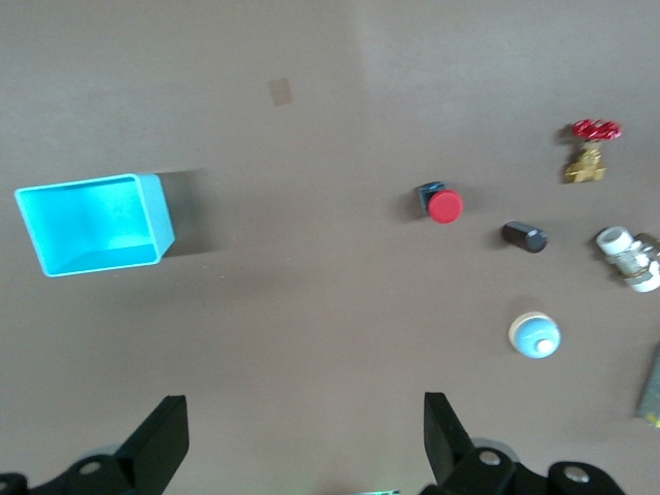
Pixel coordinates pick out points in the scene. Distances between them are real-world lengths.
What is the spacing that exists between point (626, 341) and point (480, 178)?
34.3 cm

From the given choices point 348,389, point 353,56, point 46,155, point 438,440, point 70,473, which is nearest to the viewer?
point 70,473

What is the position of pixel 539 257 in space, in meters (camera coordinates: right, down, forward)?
(0.286, 0.007, 0.550)

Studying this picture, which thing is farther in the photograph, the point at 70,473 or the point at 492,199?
the point at 492,199

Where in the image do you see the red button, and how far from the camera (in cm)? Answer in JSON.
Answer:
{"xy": [443, 206], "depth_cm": 44.9}

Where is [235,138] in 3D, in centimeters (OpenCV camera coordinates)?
(-12.2, -14.2, 50.1)

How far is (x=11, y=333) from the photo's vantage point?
1.908 ft

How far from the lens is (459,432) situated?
0.390 ft

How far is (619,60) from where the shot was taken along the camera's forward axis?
1.553 feet

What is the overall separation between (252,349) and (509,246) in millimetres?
395

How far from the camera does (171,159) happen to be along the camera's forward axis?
0.508 m

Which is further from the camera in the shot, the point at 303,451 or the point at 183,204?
the point at 303,451

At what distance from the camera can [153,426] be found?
12.5cm

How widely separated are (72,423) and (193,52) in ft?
1.937

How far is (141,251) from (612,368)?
0.702 meters

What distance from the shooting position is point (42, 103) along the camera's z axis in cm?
48.7

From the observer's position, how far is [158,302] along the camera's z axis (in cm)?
56.8

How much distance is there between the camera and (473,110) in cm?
49.1
